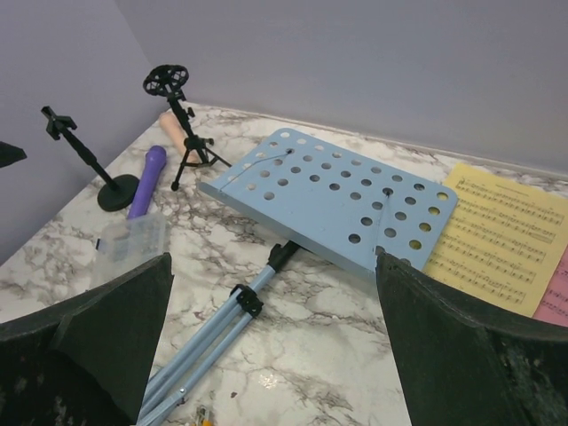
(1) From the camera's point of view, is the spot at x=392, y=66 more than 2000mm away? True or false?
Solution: false
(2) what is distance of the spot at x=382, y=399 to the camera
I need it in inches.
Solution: about 18.0in
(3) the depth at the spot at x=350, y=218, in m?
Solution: about 0.589m
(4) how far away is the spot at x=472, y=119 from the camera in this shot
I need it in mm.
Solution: about 625mm
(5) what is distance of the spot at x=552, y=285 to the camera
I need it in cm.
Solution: about 49.6cm
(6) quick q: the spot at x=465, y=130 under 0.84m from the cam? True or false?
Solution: true
